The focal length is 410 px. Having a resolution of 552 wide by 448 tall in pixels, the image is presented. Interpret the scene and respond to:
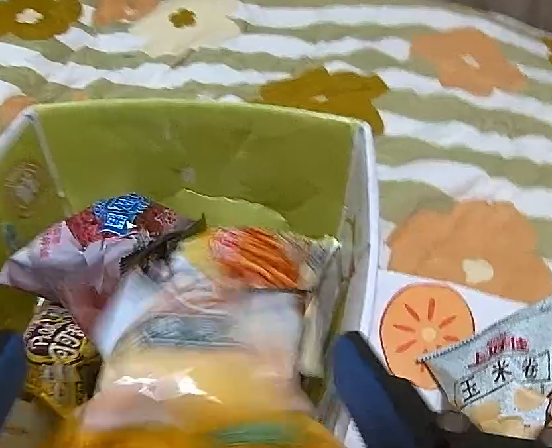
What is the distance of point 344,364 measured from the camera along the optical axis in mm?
113

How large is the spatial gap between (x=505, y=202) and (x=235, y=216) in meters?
0.49

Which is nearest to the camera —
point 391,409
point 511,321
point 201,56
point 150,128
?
point 391,409

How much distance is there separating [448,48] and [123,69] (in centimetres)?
74.0

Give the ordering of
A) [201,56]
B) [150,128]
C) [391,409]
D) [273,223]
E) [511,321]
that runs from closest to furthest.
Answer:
[391,409] < [511,321] < [150,128] < [273,223] < [201,56]

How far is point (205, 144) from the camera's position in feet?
0.88

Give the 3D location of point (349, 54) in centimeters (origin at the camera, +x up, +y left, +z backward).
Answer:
(34.9, -17.0, -79.7)

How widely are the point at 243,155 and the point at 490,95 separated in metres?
0.69

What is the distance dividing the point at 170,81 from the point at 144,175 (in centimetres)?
56.7

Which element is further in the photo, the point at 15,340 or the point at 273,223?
the point at 273,223

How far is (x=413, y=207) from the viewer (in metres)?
0.57

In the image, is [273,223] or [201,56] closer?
[273,223]

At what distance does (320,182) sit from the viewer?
0.26 m

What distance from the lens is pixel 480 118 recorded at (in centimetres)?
68.8

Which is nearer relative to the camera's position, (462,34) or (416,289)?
(416,289)

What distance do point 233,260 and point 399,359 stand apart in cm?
14.6

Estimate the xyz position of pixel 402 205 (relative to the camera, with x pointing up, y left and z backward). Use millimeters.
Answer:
(25, -183, -564)

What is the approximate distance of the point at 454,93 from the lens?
72.5cm

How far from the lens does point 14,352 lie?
0.289 ft

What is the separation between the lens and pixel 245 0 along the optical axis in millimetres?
934

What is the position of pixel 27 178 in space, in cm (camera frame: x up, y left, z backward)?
(3.6, 18.8, -26.8)

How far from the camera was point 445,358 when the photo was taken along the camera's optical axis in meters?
0.25
